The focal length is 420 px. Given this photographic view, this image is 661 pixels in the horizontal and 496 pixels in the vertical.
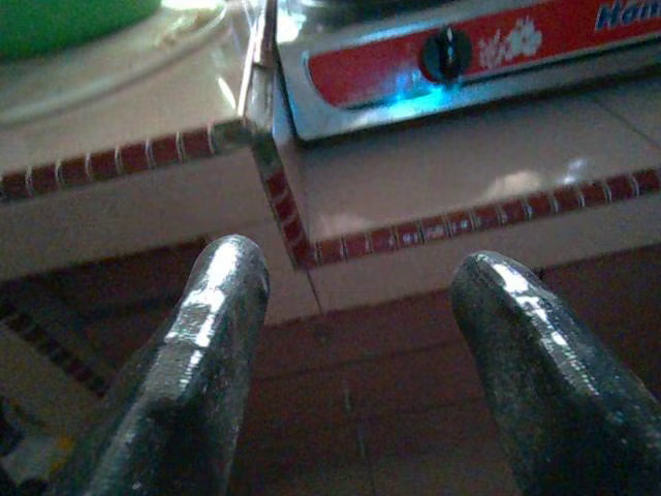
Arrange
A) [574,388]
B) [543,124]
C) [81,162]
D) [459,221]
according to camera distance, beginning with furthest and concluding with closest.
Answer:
[543,124] → [459,221] → [81,162] → [574,388]

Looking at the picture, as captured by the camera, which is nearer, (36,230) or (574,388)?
(574,388)

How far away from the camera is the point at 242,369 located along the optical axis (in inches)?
3.18

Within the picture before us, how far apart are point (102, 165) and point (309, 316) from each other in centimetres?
19.8

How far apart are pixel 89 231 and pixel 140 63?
6.38 inches

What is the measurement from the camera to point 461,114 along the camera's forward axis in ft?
1.289

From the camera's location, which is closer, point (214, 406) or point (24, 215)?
point (214, 406)

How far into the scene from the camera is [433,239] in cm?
31.4

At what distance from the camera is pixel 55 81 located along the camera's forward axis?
0.352 m

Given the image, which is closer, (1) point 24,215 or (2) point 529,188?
(1) point 24,215

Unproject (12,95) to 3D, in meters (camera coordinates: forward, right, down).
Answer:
(0.345, -0.264, -0.125)

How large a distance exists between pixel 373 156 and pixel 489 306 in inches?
12.51

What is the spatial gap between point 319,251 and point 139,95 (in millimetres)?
179

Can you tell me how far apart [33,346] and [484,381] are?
434 millimetres

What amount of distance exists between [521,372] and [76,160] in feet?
0.875

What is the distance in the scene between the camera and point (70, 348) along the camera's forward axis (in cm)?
41.1

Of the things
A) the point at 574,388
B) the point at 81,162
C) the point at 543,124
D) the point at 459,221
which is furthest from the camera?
the point at 543,124

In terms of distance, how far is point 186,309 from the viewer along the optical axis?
2.78 inches

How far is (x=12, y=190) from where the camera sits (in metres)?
0.250

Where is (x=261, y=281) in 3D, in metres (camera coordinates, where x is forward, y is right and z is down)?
(0.097, -0.017, 0.008)

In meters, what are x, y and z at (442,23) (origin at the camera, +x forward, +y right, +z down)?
(0.345, 0.090, -0.185)

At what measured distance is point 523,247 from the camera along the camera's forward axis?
1.083ft

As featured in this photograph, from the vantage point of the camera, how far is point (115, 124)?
0.278 meters
